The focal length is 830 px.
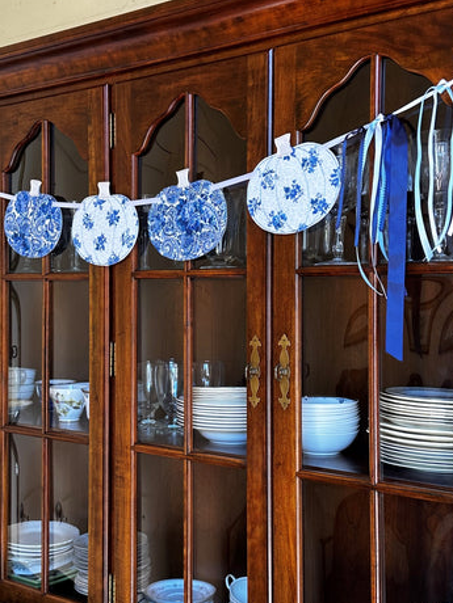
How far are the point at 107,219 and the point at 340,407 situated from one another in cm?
60

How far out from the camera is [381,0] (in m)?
1.26

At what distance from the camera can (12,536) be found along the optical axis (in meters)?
1.83

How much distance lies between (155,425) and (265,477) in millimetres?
277

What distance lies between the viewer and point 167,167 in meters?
1.57

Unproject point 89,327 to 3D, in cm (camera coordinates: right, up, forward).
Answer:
(-28, -5, 168)

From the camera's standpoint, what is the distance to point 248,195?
141 centimetres

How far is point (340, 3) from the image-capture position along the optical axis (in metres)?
1.29

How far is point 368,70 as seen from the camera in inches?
51.5

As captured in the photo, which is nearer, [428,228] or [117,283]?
[428,228]

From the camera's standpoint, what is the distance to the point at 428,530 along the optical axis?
4.16 feet

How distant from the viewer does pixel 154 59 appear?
154cm

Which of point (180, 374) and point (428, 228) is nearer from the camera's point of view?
point (428, 228)

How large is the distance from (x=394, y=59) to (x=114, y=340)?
2.44 feet

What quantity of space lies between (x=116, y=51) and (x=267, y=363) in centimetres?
67

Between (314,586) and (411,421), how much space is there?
0.33m

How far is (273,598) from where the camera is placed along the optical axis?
4.58ft

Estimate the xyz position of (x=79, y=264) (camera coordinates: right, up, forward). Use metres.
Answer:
(-0.31, 0.08, 1.72)

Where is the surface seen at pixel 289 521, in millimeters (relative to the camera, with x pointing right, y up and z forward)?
(104, -364, 1379)

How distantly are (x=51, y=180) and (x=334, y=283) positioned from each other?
72 cm
